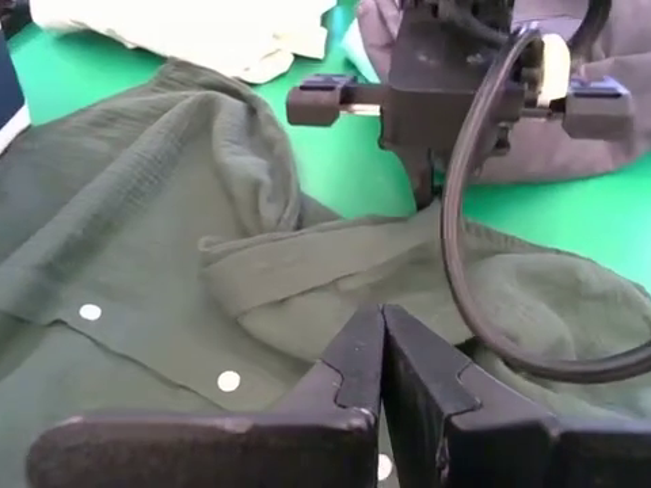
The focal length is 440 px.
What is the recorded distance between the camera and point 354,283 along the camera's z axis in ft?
0.854

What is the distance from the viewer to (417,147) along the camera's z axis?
0.675 feet

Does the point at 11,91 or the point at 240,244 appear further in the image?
the point at 11,91

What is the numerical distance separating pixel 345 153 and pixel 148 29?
0.763ft

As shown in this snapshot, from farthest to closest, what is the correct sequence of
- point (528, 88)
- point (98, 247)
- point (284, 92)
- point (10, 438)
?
point (284, 92), point (98, 247), point (10, 438), point (528, 88)

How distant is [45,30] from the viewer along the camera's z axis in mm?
481

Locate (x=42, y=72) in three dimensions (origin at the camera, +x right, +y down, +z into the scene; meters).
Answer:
(-0.283, -0.171, 0.436)

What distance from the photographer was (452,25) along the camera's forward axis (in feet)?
0.660

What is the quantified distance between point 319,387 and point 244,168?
0.287m

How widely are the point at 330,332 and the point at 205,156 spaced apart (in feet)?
0.616

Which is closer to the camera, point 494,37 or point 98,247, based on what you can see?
point 494,37

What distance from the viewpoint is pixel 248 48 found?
0.406 meters

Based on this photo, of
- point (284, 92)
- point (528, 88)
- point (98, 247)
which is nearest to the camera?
point (528, 88)

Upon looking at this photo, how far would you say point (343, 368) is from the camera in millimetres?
70

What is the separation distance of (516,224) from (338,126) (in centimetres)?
16.9

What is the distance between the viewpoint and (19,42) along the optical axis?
0.469 metres

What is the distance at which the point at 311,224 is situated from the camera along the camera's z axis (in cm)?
31.5

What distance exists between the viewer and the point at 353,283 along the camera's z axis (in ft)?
0.854

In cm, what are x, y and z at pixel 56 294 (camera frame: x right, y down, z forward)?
(-16.5, 3.1, 26.7)

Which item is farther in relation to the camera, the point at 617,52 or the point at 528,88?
the point at 617,52

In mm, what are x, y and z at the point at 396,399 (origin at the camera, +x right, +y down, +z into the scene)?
(13, 29, 83)

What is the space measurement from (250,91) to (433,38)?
23.9 centimetres

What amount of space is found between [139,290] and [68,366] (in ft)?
0.189
